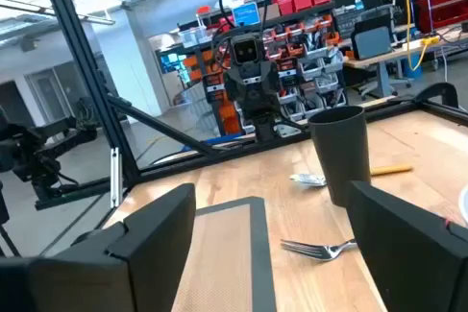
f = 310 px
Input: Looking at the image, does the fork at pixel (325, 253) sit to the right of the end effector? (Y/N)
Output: Y.
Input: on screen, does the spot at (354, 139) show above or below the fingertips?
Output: Above.
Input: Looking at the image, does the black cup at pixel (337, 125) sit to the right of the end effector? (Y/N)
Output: Y.
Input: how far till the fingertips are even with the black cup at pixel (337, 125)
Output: ~28.0 centimetres.
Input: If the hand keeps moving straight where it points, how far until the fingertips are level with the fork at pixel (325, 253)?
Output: ~19.5 centimetres.
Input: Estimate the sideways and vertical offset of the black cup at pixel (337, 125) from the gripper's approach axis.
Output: Right by 11.3 centimetres, down by 6.4 centimetres.
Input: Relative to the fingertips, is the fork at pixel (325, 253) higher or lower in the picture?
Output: Lower.
